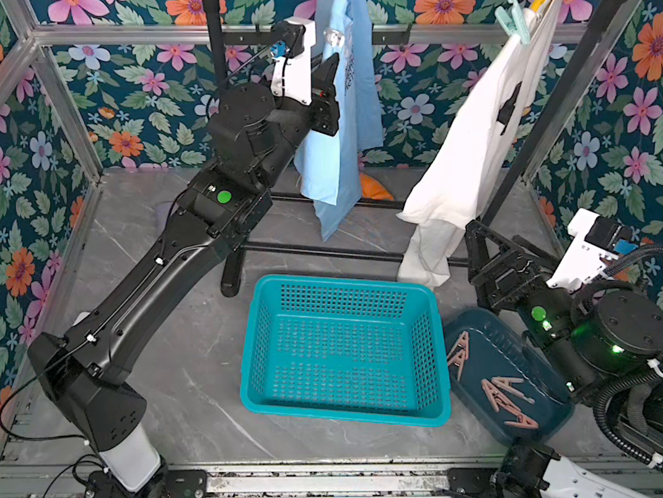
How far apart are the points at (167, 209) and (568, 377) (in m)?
0.903
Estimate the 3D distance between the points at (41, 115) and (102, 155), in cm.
21.4
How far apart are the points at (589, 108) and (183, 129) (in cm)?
96.1
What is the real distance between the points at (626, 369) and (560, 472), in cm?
32.7
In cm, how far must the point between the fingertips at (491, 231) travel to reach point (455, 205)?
14.9
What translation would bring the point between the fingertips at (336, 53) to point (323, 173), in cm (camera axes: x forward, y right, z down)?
6.6, -1.3, 15.1
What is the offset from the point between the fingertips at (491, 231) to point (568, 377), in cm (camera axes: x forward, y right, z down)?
-12.9, 1.9, 14.1
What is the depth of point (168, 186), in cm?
120.0
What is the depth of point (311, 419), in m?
0.833
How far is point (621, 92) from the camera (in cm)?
92.9
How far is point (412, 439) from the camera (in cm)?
81.2
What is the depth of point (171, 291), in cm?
46.2
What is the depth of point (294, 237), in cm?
109.5
